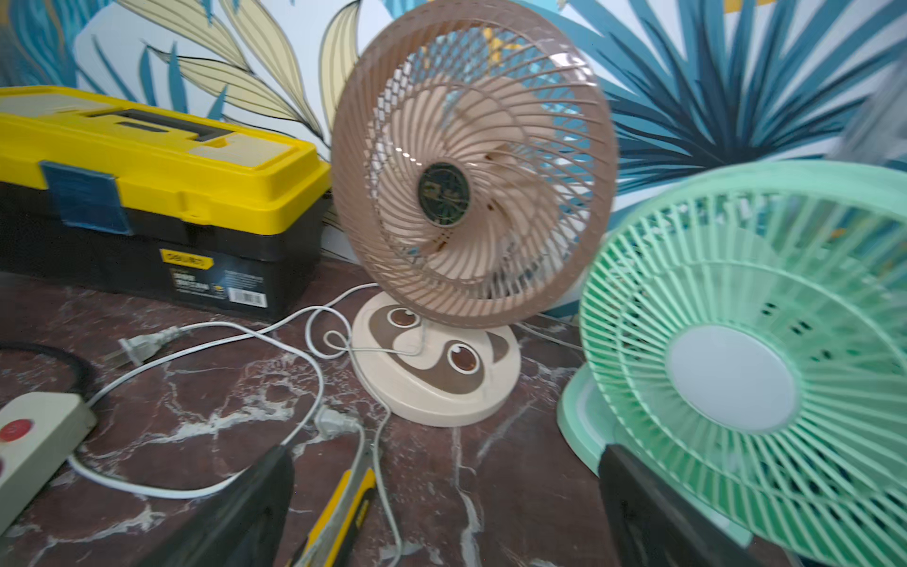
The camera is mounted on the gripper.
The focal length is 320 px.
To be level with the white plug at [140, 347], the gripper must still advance 18.9 cm.
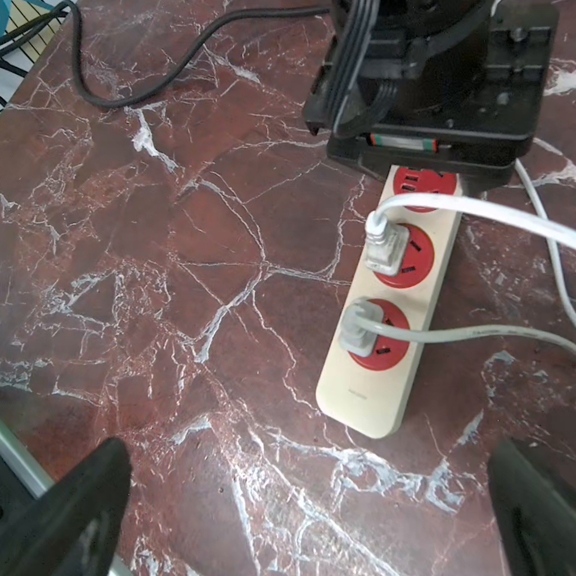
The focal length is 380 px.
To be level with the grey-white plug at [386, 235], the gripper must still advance 11.9 cm.
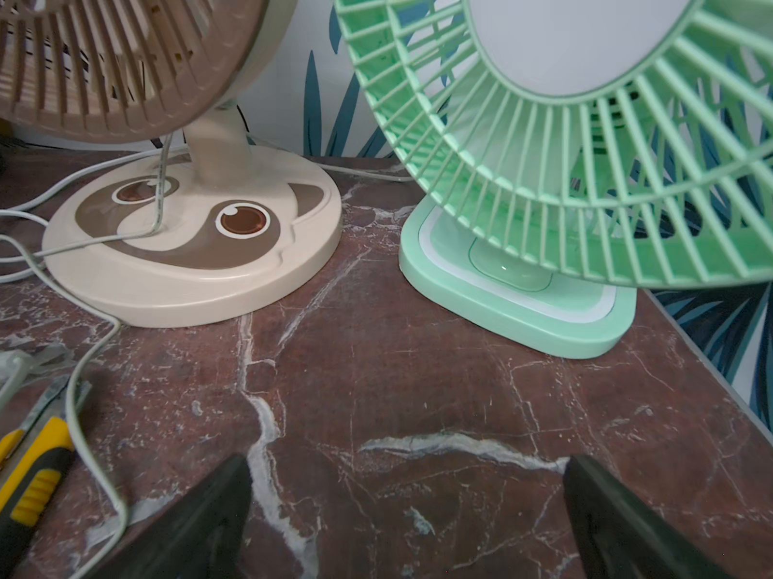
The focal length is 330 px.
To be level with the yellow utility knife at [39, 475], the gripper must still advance 3.0 cm.
